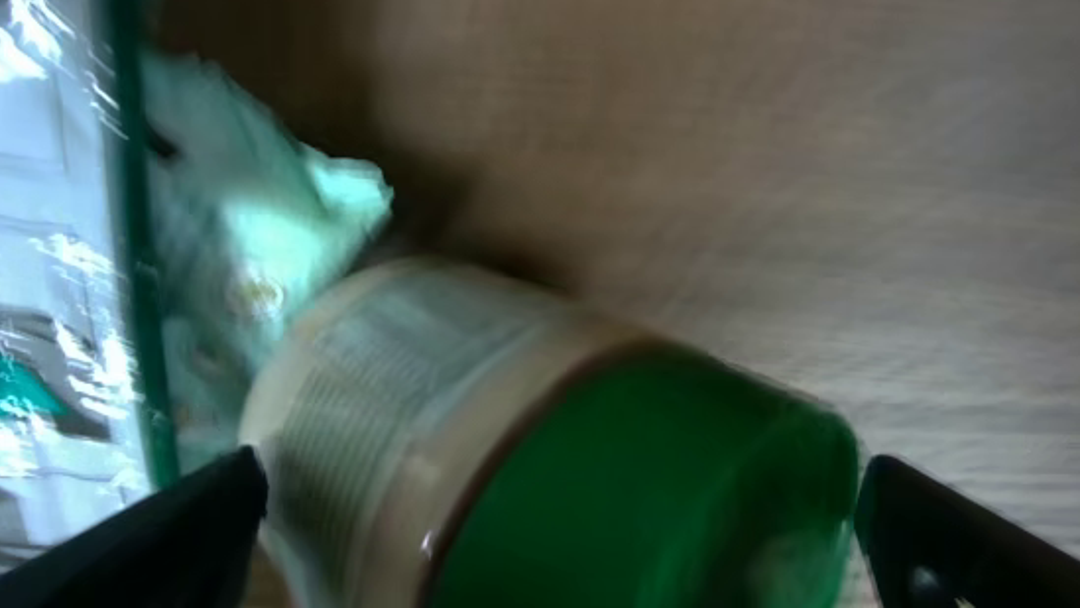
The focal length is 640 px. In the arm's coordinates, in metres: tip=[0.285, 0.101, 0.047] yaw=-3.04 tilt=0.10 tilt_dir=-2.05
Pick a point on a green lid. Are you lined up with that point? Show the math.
Green lid: at (665, 500)
Spot straight below the gripper: (547, 317)
Gap right in the image ≈ 0.011 m
Gap up in the image ≈ 0.016 m, after correcting for the viewing angle (in raw pixels, the point is below the landing spot)
Image right, in the arm's axes = (cos(yaw), sin(yaw)) = (cos(-3.04), sin(-3.04)) = (-0.995, -0.101)
Image up, in the arm's axes = (-sin(yaw), cos(yaw)) = (0.101, -0.995)
Move = gap right × image right + gap up × image up = 0.011 × (-0.995, -0.101) + 0.016 × (0.101, -0.995) = (-0.009, -0.017) m
Goal = tip + move = (0.285, 0.101) + (-0.009, -0.017) = (0.276, 0.084) m
Distance to move = √((-0.009)² + (-0.017)²) = 0.019 m
Lined up (within 0.02 m)? 0.019 < 0.02, so yes
